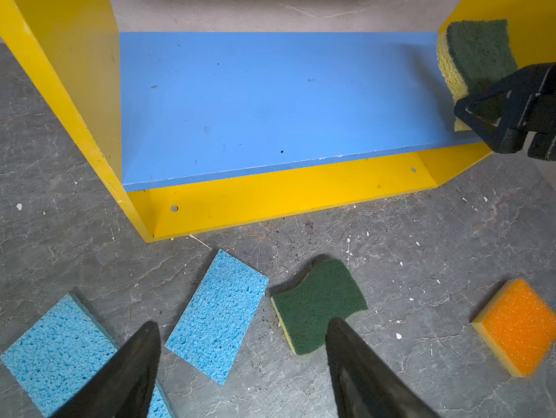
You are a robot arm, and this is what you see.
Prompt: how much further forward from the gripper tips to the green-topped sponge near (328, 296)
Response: Approximately 15.6cm.

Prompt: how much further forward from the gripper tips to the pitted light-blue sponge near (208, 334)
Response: Approximately 11.7cm.

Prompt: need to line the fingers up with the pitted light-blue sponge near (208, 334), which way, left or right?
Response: Left!

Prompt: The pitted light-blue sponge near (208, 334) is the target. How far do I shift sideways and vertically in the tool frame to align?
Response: It's 4.1cm left and 16.1cm down in the gripper's frame.

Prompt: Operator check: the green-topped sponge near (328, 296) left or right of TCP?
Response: I'd say right.

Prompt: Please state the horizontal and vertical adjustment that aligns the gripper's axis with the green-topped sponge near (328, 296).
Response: The in-plane displacement from the gripper axis to the green-topped sponge near (328, 296) amounts to 10.7cm right and 14.7cm down.

